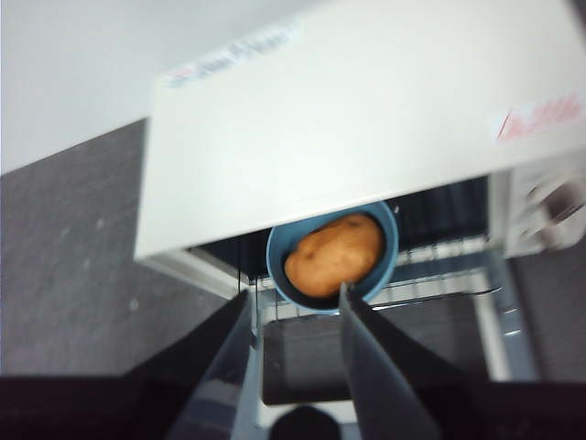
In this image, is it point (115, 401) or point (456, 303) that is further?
point (456, 303)

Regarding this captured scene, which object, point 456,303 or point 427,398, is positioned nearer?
point 427,398

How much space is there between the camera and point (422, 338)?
424 millimetres

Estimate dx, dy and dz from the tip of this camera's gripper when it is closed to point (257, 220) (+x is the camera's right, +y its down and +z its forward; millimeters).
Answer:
(-32, -25, 178)

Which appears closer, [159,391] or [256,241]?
[159,391]

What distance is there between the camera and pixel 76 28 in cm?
56.8

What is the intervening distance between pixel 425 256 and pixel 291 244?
0.136 metres

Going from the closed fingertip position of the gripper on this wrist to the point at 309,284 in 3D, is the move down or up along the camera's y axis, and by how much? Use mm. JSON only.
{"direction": "down", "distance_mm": 31}

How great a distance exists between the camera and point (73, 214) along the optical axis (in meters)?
0.703

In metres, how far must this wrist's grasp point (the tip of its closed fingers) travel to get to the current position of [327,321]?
0.347

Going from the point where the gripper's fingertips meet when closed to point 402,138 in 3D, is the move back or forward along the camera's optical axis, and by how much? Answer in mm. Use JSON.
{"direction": "forward", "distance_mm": 156}

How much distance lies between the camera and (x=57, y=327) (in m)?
0.614

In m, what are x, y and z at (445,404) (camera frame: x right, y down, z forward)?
(0.022, 0.029, 0.064)

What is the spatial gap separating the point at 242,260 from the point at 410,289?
17.9 centimetres

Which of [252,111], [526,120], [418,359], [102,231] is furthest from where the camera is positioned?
[102,231]

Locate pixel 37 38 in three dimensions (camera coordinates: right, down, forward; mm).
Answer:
(-367, -251, 577)

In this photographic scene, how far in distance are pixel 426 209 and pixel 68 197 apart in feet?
2.011

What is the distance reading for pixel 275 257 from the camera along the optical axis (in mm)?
374

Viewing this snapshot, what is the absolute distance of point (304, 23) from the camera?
0.371 meters

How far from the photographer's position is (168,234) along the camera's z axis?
13.41 inches

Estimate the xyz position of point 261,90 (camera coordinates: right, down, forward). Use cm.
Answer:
(-3.4, -11.2, 36.1)

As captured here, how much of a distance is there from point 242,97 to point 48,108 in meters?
0.505

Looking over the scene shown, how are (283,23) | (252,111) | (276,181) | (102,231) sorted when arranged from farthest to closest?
(102,231)
(283,23)
(252,111)
(276,181)

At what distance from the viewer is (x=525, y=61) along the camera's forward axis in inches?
10.83

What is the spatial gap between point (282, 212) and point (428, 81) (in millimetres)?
142

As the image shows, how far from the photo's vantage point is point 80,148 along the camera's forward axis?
0.768 metres

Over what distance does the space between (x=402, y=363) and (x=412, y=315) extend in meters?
0.372
